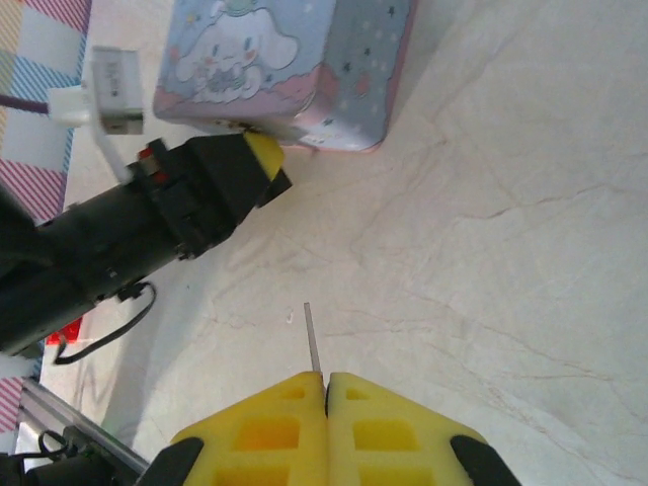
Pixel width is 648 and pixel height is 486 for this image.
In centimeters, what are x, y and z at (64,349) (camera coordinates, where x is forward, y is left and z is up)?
(53.2, 34.4, -14.2)

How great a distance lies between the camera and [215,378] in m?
0.338

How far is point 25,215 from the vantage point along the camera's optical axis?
18.3 cm

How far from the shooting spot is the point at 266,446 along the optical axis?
2.91 inches

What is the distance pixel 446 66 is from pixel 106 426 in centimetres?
49.8

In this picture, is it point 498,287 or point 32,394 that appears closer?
point 498,287

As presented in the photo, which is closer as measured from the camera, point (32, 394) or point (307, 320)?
point (307, 320)

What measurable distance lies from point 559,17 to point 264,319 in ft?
0.859

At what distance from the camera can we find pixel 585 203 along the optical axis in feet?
0.601

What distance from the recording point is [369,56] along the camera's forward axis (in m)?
0.226

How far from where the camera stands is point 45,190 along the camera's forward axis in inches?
26.34

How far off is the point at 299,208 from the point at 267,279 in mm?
62

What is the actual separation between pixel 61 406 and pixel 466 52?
631mm

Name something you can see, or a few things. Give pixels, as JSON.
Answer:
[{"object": "key", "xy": [312, 339]}]

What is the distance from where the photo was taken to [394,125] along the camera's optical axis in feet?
0.835

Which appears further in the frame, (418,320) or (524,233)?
(418,320)

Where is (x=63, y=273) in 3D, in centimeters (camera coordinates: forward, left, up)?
(20.3, 13.2, -1.5)

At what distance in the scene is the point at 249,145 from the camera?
25.4 centimetres
